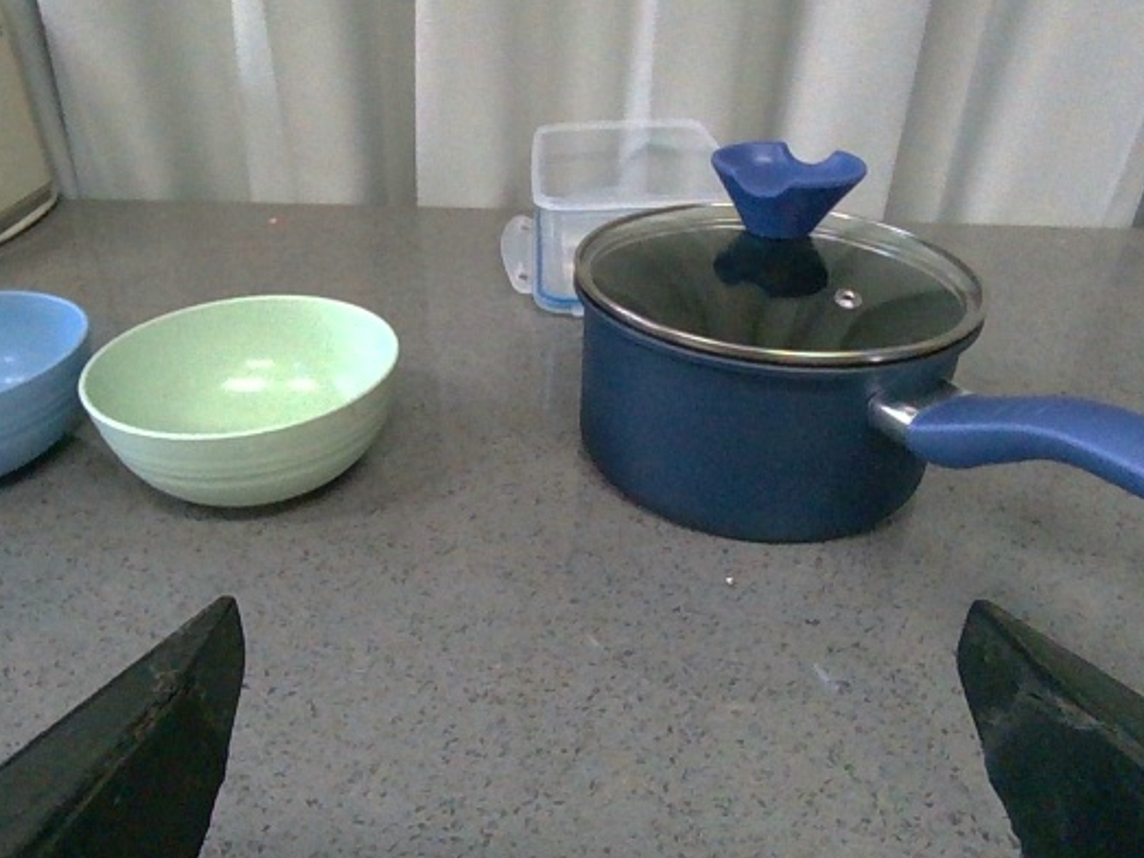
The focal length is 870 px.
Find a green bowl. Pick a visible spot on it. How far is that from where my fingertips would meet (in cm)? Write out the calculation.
Where the fingertips would meet: at (581, 622), depth ≈ 10.0 cm
Green bowl: at (237, 403), depth ≈ 43.3 cm
Ahead = object depth − fingertip depth = 43.3 − 10.0 = 33.3 cm
Right of the fingertips ≈ -14.5 cm
Down from the fingertips ≈ -3.4 cm
Total distance = √(ahead² + right² + down²) = √(33.3² + (-14.5)² + (-3.4)²) = 36.5 cm
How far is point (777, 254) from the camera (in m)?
0.366
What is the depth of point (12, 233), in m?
0.691
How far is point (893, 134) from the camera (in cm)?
69.3
